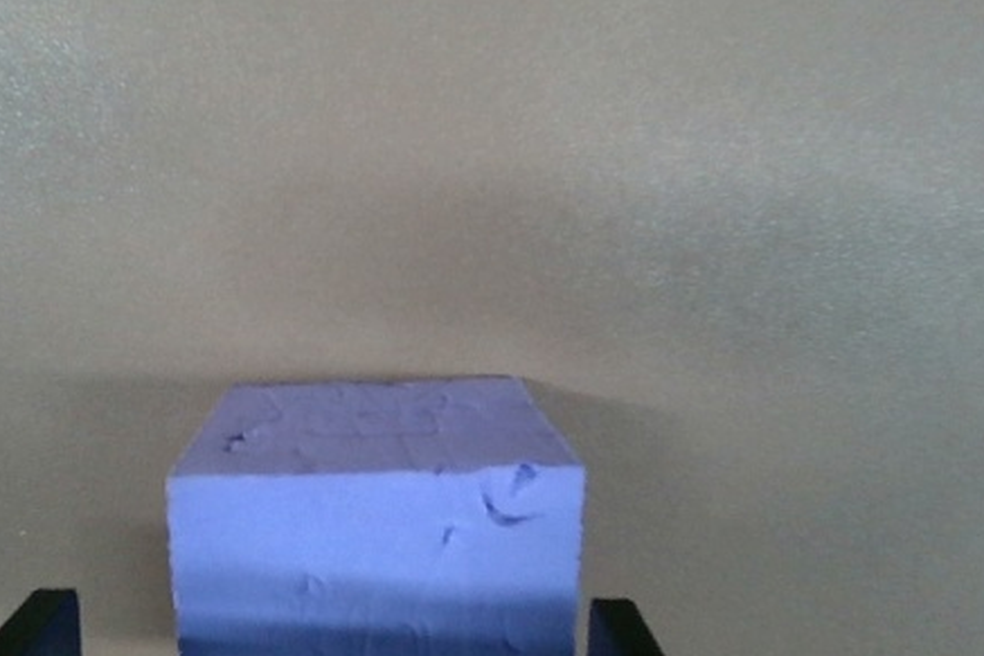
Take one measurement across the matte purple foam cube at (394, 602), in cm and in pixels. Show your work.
Physical size ~ 6.1 cm
Opposite edges: (177, 610), (577, 597)
Apparent size = sqrt((577 - 177)**2 + (610 - 597)**2) = 400 px
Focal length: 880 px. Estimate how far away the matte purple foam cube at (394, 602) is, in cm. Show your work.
Depth = focal length * physical size / apparent size = 880 * 6.1 / 400 = 13.4 cm
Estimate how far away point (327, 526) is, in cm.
13.1
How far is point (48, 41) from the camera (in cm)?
17.4
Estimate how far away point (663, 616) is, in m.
0.199
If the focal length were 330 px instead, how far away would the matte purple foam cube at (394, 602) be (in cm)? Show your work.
Depth = focal length * physical size / apparent size = 330 * 6.1 / 400 = 5.0 cm
